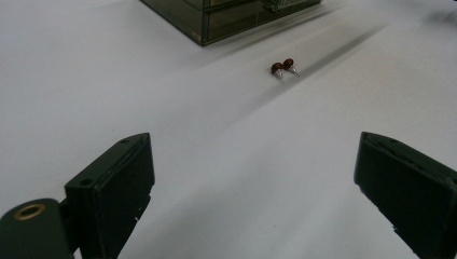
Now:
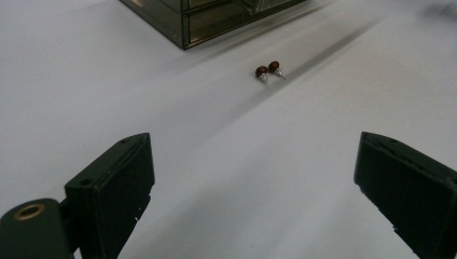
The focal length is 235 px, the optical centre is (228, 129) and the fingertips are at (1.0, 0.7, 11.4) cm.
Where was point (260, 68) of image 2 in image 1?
[275, 64]
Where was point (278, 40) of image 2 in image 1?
[291, 40]
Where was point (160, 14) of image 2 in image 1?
[180, 12]
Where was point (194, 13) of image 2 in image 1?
[214, 11]
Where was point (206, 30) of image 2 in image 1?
[224, 29]
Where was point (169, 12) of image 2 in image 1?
[190, 10]
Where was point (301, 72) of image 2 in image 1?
[314, 70]
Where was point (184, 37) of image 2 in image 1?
[203, 34]
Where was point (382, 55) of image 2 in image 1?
[390, 57]
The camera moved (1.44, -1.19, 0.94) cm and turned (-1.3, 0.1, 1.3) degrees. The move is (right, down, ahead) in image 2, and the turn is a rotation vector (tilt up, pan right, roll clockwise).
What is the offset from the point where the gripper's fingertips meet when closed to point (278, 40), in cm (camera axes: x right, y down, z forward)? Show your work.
Match in image 1: (291, 40)
Lens distortion: small
Corrected for the turn = (291, 40) rotated by (1.3, -0.1, -1.3) degrees = (289, 32)
Shift in x = 289 - 278 = 11 px
Pixels from centre = 289 - 228 = 61 px
Depth = (focal length · move right - pixels from centre · move ahead) / shift = (235 · 1.44 - 61 · 0.94) / 11 = (338.4 - 57.34) / 11 = 281.06 / 11 = 25.6 cm
Right of the camera = (x - centre x) · depth / focal length = (278 - 228) · 25.6 / 235 = 5.4 cm
Down from the camera = (y - centre y) · depth / focal length = (40 - 129) · 25.6 / 235 = -9.7 cm
Offset = (right, down, depth) - fingertips = (5.4, -9.7, 25.6) - (1.0, 0.7, 11.4) = (4.4, -10.4, 14.2) cm
Between the fingers? no
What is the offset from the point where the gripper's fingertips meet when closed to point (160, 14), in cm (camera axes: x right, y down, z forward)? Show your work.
Match in image 1: (180, 12)
Lens distortion: small, but the shift is too small to rely on once the turn is undone
Depth by eye ≈ 23.3 cm
Right of the camera ≈ -6.9 cm
Down from the camera ≈ -11.5 cm
Offset = (right, down, depth) - fingertips = (-6.9, -11.5, 23.3) - (1.0, 0.7, 11.4) = (-7.9, -12.2, 11.9) cm
Between the fingers? no
